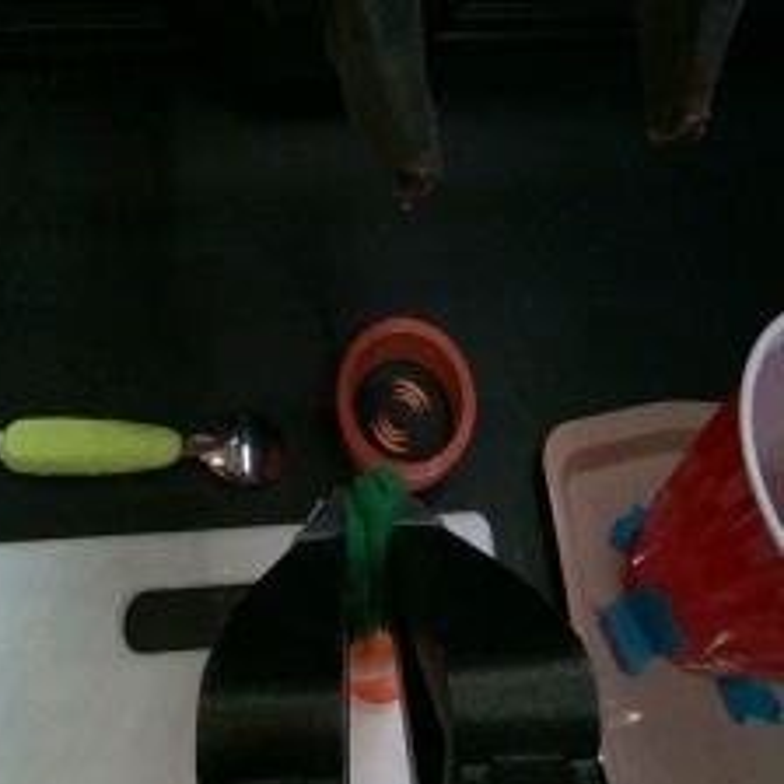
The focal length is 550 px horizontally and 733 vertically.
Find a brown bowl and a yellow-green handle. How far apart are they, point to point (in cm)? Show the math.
Brown bowl: pixel (421, 379), depth ~ 28.9 cm
Yellow-green handle: pixel (43, 446), depth ~ 26.7 cm
Offset across the image ~ 18.9 cm
Depth offset = 28.9 - 26.7 = 2.2 cm
Straight-line distance = sqrt(offset across the image**2 + depth offset**2) = sqrt(18.9**2 + 2.2**2) = 19.0 cm
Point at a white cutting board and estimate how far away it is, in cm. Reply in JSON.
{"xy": [33, 750], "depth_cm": 23.4}
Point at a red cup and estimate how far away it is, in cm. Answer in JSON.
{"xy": [712, 540], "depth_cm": 19.7}
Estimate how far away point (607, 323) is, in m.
0.320
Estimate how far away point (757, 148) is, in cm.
36.8
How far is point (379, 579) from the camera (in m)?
0.116
